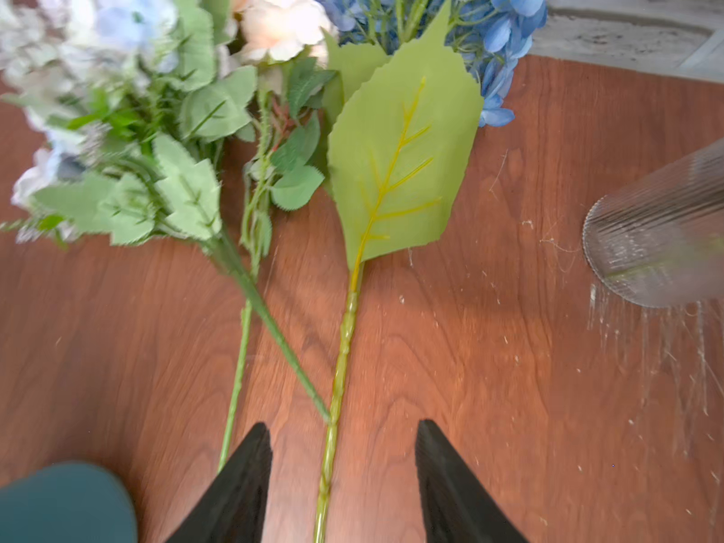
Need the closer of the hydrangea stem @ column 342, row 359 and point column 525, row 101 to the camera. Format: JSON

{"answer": "hydrangea stem @ column 342, row 359"}

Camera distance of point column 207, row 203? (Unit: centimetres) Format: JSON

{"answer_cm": 19.1}

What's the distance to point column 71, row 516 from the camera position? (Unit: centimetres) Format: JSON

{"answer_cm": 16.3}

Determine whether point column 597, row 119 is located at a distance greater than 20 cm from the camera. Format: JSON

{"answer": true}

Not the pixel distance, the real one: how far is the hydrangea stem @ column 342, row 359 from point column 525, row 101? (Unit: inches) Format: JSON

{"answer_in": 10.3}

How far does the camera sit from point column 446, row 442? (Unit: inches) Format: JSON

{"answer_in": 3.3}

